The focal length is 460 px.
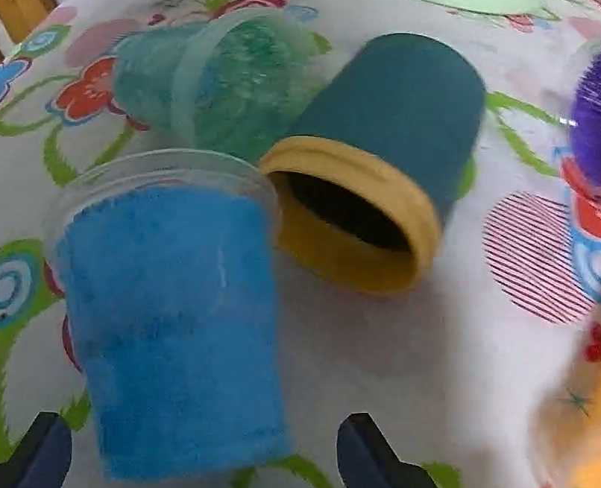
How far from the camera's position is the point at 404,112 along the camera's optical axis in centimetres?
15.1

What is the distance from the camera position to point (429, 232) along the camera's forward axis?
13.7 centimetres

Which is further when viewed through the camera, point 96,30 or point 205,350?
point 96,30

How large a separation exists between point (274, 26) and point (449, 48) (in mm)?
77

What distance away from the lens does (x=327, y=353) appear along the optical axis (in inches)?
6.25

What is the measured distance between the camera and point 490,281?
0.174 meters

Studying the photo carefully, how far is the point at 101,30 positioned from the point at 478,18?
0.943ft

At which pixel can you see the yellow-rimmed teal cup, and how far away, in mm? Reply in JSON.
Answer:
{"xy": [379, 166], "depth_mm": 133}

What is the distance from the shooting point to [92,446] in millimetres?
139

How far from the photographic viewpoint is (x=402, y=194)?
13.2 cm

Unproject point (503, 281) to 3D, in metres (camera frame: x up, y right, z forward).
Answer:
(-0.013, 0.083, 0.174)

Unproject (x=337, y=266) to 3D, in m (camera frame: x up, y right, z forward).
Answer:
(-0.008, 0.014, 0.175)

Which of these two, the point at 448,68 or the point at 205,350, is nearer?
the point at 205,350

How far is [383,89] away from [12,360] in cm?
18.1

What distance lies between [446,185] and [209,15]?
0.806 ft

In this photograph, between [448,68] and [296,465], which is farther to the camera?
[448,68]

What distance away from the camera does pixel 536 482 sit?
0.129 m

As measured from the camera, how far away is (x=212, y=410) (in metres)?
0.101
